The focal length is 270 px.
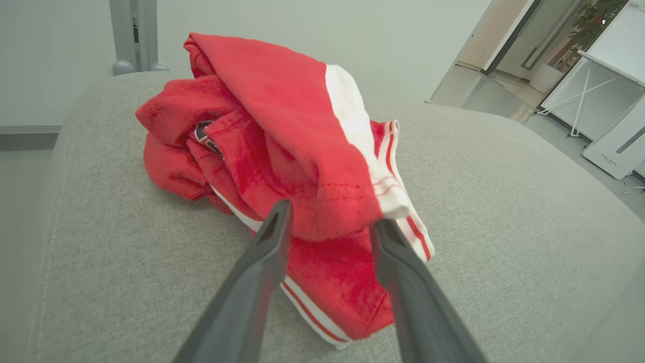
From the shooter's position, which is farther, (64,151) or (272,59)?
(64,151)

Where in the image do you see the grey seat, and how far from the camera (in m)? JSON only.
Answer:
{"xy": [518, 209], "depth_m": 0.374}

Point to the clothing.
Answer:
(299, 155)

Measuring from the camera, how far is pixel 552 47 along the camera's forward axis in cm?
349.8

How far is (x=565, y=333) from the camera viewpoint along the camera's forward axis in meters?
0.255

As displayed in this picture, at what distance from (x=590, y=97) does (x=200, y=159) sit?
3566mm

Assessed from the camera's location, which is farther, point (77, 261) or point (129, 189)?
point (129, 189)

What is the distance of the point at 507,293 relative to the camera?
10.06 inches

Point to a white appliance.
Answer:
[627, 138]

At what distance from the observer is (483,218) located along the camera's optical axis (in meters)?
0.323

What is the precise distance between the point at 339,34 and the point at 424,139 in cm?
44.9

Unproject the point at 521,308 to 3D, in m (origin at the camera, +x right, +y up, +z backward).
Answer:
(0.192, -0.122, -0.250)

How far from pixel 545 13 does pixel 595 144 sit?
1930 mm

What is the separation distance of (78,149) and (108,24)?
406mm

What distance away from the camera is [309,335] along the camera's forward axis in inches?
6.47

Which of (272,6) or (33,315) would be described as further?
(272,6)

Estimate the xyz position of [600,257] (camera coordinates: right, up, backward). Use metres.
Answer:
(0.409, -0.112, -0.377)

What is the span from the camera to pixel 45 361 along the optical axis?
13.4 cm

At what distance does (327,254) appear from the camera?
0.151 metres

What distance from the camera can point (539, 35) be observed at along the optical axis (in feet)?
10.818
